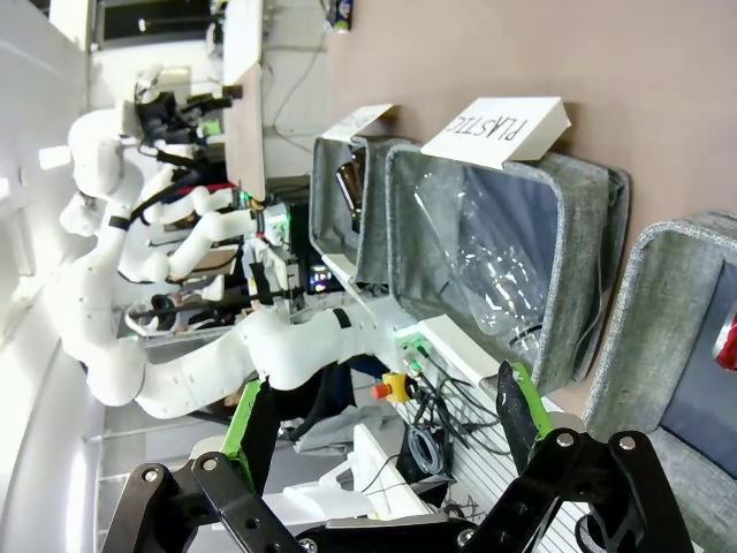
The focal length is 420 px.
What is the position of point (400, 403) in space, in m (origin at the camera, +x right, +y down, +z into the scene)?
(0.084, 0.316, 1.082)

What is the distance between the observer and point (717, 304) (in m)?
0.244

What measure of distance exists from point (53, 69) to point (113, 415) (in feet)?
11.689

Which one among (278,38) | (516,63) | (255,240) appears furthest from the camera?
(255,240)

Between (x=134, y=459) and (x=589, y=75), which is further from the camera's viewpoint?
(x=134, y=459)

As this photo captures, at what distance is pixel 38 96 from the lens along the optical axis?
8.848ft

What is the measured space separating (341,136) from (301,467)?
2.903 metres

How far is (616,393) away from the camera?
29.8cm

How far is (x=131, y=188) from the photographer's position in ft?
2.449

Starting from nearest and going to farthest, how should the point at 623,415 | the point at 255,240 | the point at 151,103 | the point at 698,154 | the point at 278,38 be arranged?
1. the point at 698,154
2. the point at 623,415
3. the point at 151,103
4. the point at 278,38
5. the point at 255,240

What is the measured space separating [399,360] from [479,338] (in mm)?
489

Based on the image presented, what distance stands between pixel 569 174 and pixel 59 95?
485.0 centimetres

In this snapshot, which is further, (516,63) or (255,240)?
(255,240)

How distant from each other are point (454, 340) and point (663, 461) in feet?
0.898

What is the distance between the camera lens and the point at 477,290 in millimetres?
537

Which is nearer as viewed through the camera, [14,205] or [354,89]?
[354,89]

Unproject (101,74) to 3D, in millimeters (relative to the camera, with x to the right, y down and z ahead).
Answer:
(-3415, -2692, 4123)

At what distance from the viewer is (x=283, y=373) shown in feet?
2.623

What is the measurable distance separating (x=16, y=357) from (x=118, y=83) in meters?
3.877

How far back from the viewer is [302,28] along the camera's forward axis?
1684 mm

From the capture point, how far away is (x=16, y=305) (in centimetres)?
224.0

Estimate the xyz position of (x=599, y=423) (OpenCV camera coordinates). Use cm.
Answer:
(19.0, 11.4, 29.6)

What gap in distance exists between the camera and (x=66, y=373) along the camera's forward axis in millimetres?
2863
